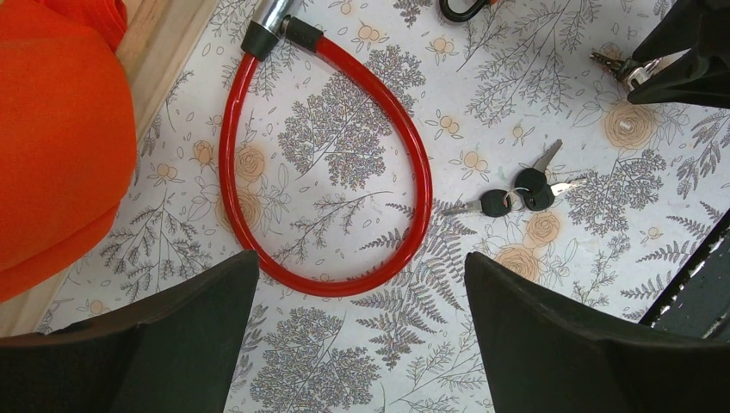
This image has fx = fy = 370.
In a per-half count of items, which half's total, right or left, does the small key seen at [492, 204] not add to?
left
Which half of the photo would you search to find the part of the orange shirt seen at [67, 114], left or right?
left
Which half of the picture would contain the small key seen at [492, 204], right or left, after a flip that keeps the left and right edges where they are?
right
